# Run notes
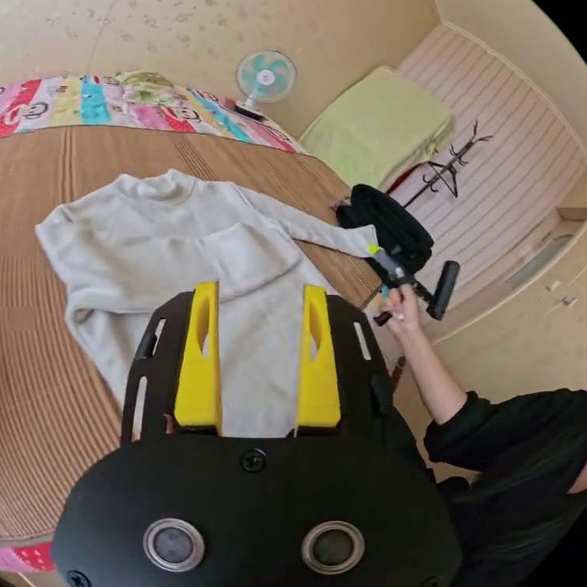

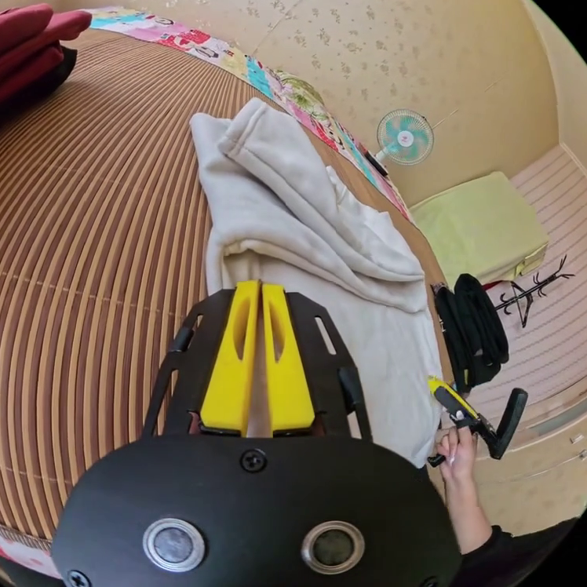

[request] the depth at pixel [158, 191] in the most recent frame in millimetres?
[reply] The depth of pixel [158, 191] in the most recent frame is 158 mm.
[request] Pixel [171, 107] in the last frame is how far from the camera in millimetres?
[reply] The distance between the camera and pixel [171, 107] in the last frame comes out to 210 mm.
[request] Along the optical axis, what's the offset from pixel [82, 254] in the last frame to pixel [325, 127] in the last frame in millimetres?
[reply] Seen from the camera, pixel [325, 127] in the last frame lies further off than pixel [82, 254] in the last frame by about 767 mm.
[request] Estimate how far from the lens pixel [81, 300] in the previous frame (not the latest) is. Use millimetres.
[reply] The depth of pixel [81, 300] in the previous frame (not the latest) is 199 mm.
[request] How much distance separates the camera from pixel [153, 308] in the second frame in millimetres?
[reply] Relative to the camera, pixel [153, 308] in the second frame sits at a depth of 124 mm.
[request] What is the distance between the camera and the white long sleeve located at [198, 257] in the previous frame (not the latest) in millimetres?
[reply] The white long sleeve located at [198, 257] in the previous frame (not the latest) lies at roughly 359 mm from the camera.
